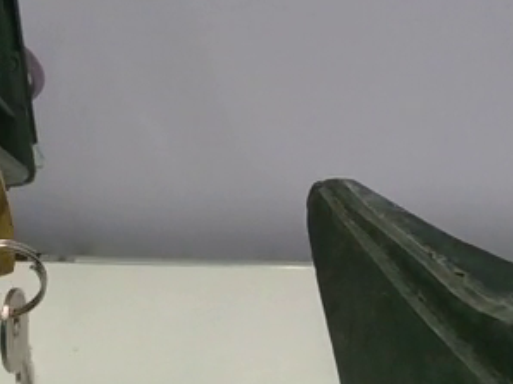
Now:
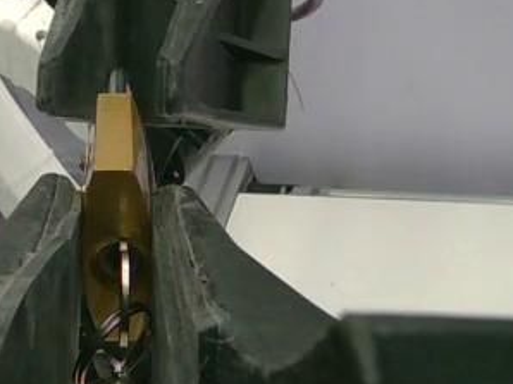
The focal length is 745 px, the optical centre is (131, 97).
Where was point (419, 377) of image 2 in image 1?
on the gripper
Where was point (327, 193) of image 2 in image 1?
[75, 260]
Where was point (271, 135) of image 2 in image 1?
[19, 200]
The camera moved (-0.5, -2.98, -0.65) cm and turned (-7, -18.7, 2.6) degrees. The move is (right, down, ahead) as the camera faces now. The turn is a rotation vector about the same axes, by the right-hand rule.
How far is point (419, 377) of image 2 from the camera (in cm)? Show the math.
Same point in image 1: it moves with the camera, so can't triangulate
Estimated depth: about 3.2 cm
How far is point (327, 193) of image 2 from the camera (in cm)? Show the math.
Same point in image 1: (75, 260)
Lens distortion: small
Corrected for the turn = (75, 260) rotated by (7, 18.7, -2.6) degrees = (327, 166)
Disparity in y = 166 - 193 = -27 px
Pixels from centre = 166 - 97 = 69 px
Depth = (focal length * move down - pixels from centre * move ahead) / disparity = (745 * (-2.98) - 69 * (-0.65)) / (-27) = (-2220.1 - (-44.85)) / (-27) = -2175.25 / (-27) = 80.6 cm
